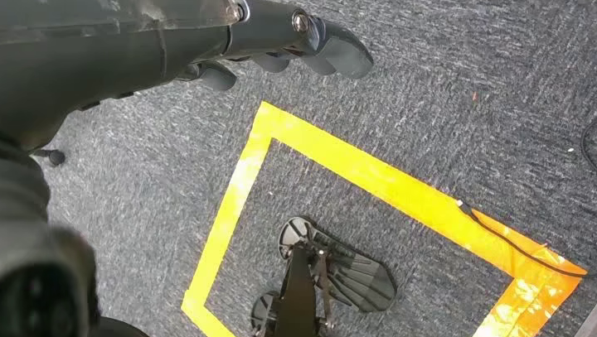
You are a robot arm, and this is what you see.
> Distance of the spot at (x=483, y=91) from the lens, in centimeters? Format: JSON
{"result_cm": 52.0}
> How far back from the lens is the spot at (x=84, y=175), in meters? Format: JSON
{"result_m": 1.066}
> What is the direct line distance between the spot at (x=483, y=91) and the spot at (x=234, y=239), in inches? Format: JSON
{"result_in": 21.5}
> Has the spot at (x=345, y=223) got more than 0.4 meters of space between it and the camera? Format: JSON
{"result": true}
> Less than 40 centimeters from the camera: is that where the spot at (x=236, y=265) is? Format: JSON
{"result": false}
